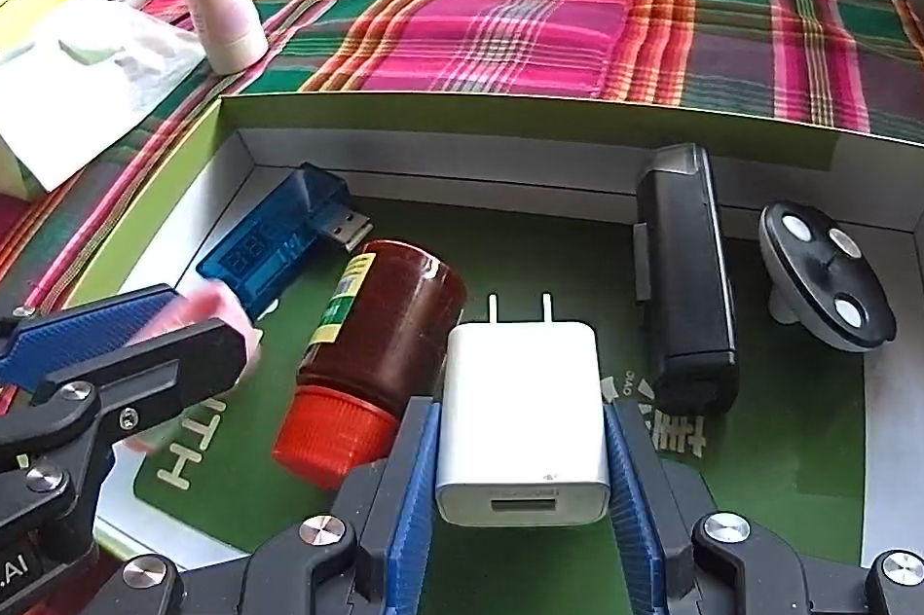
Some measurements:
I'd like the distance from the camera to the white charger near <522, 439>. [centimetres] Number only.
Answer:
10.8
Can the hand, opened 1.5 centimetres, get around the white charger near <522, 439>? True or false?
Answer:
false
